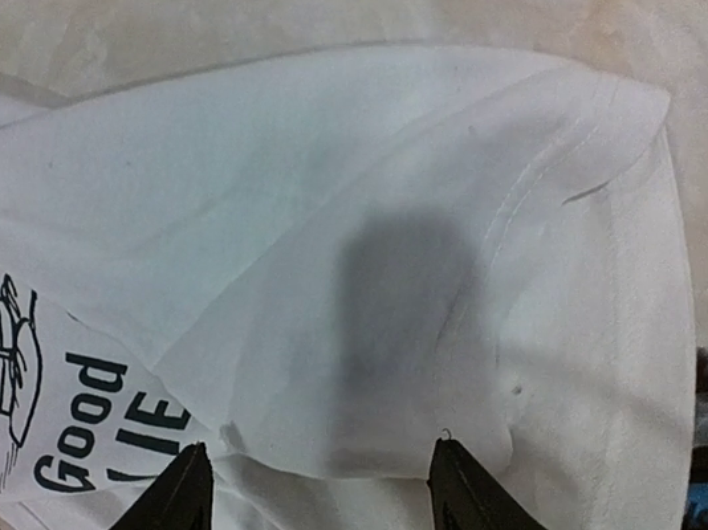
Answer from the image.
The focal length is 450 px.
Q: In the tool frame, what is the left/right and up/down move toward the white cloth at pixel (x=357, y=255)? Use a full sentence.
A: It's 0.011 m to the right and 0.025 m up in the gripper's frame.
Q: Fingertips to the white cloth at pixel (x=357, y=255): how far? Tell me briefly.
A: The fingertips are 0.064 m from the white cloth.
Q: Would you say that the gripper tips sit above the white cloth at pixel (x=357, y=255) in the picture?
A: No.
